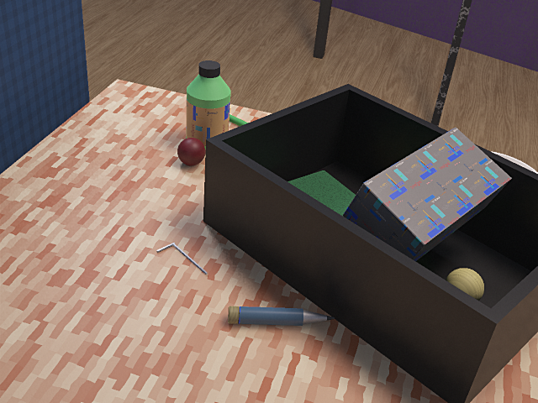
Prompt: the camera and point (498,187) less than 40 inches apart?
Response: Yes.

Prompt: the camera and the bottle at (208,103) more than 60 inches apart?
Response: No.

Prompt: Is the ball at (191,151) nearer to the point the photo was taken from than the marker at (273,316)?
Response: No.

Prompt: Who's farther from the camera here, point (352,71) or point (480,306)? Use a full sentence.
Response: Comparing point (352,71) with point (480,306), the object at greater depth is point (352,71).

